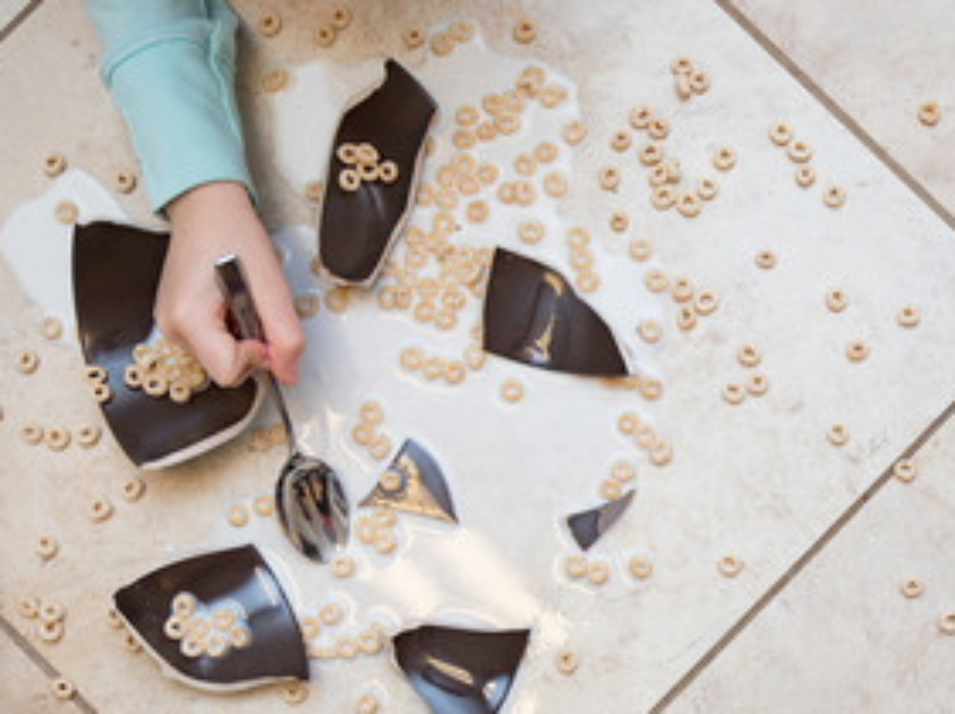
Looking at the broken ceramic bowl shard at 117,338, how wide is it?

7 centimetres

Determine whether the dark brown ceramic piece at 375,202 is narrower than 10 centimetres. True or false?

True

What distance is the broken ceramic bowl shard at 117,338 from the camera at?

106 centimetres

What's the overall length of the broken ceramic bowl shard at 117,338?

12 centimetres

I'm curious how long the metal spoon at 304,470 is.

14 centimetres

